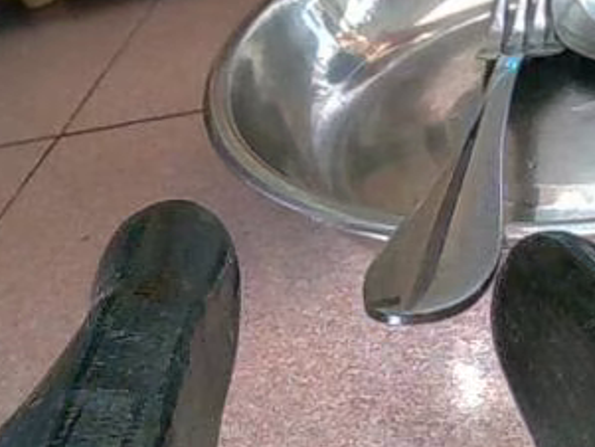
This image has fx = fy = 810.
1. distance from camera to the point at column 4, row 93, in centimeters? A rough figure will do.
31 cm
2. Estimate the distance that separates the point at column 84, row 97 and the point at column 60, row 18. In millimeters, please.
89 mm
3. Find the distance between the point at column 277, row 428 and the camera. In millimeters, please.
142 mm
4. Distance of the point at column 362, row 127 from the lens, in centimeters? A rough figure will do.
20 cm
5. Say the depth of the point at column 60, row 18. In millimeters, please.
353 mm
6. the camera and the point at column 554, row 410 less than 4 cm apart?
no
